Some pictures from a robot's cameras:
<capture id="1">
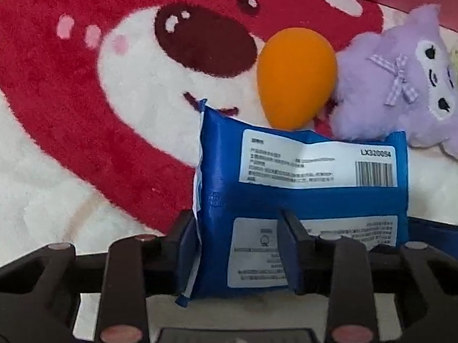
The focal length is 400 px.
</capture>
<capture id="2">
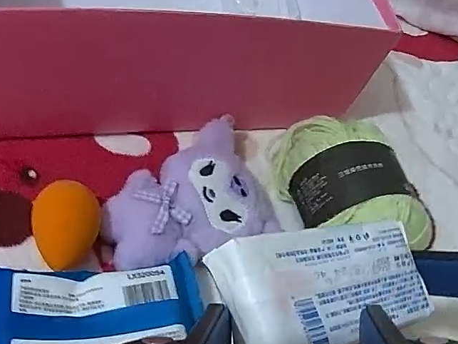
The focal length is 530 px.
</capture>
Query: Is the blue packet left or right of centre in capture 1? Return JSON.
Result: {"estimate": "right"}
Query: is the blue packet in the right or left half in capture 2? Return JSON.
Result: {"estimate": "left"}
